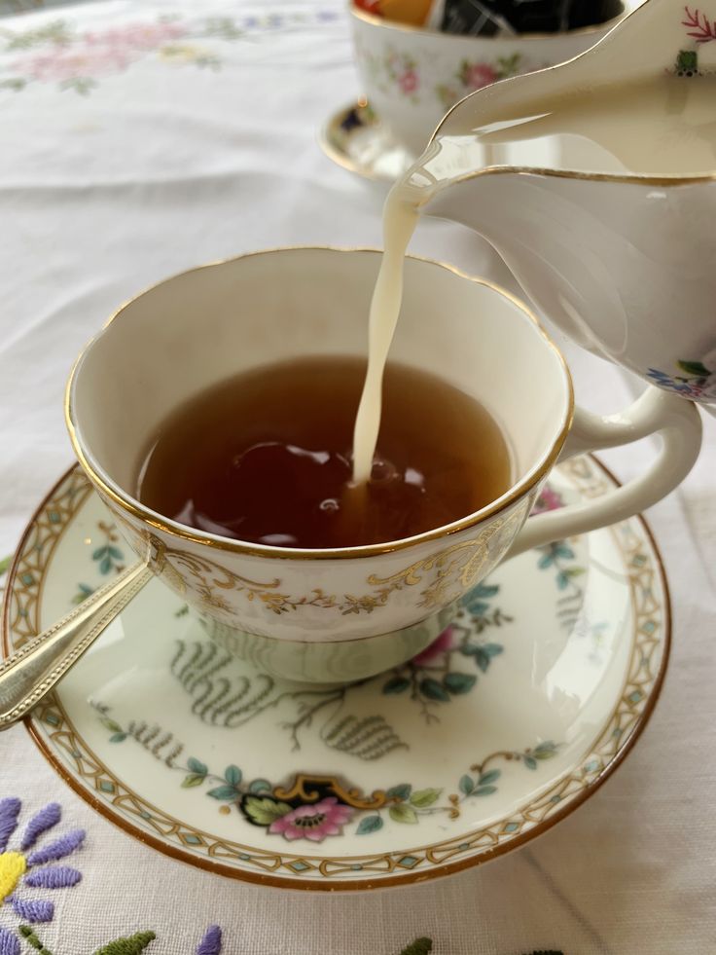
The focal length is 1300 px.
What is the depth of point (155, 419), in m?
0.266
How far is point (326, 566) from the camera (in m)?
0.200
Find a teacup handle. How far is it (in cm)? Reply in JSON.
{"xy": [638, 489], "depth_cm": 23.3}
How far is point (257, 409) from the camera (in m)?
0.283
